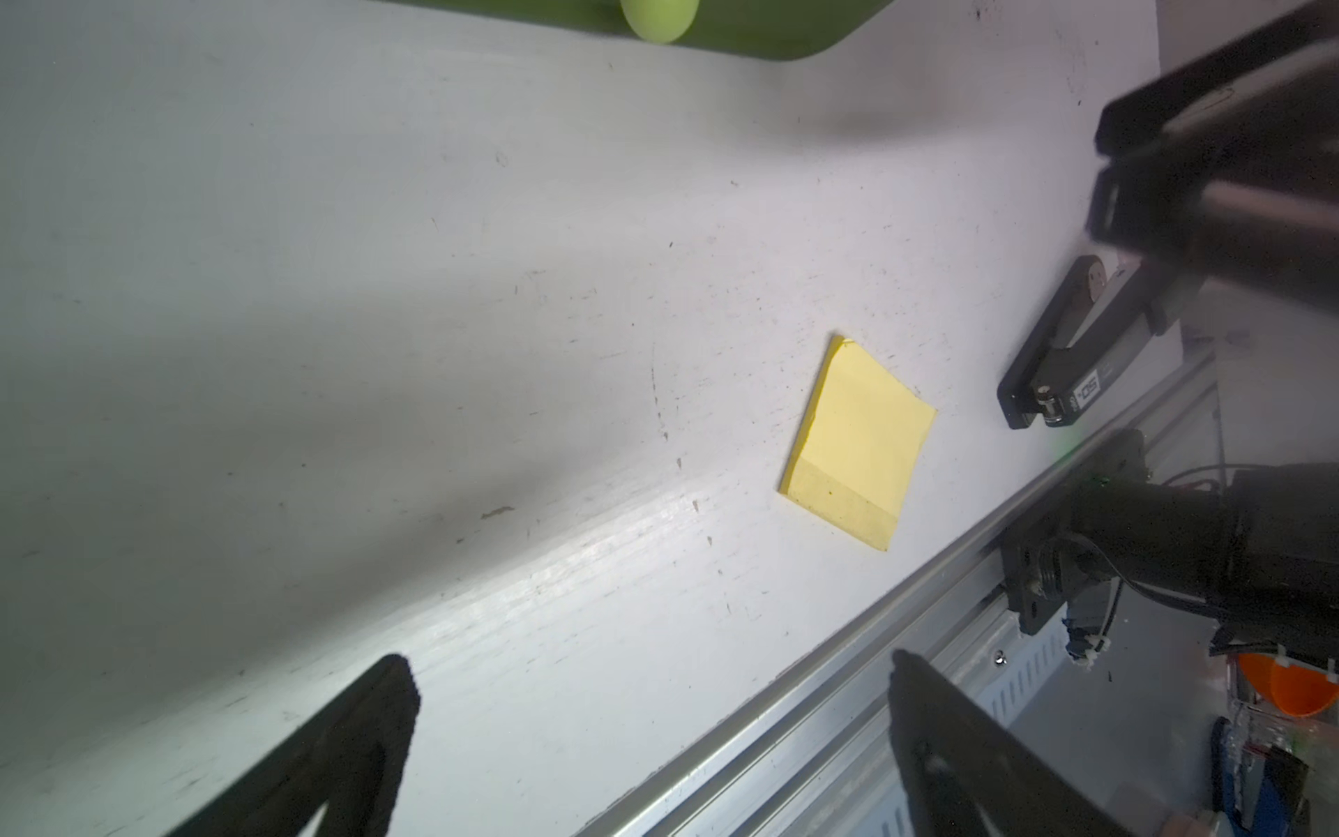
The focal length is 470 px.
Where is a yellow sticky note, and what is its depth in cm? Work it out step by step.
Location: (867, 420)
Edge pixels: (831, 522), (885, 370)
Size in pixels = √((885 - 831)² + (522 - 370)²) = 161 px
Real size ≈ 7.9 cm
Depth = focal length × real size / size in pixels = 470 × 7.9 / 161 = 23.1 cm
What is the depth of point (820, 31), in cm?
18.9
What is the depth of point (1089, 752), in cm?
37.1
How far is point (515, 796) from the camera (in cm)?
16.1
